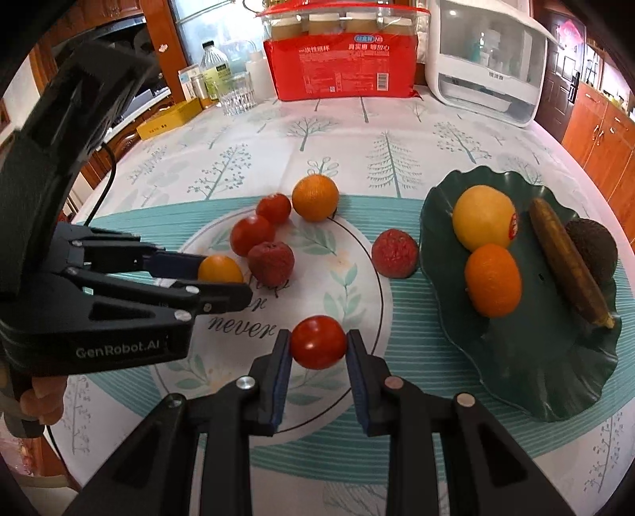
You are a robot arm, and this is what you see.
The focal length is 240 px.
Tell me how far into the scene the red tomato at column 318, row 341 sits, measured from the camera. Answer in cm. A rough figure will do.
Somewhere near 11 centimeters.
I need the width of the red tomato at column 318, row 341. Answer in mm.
About 26 millimeters.
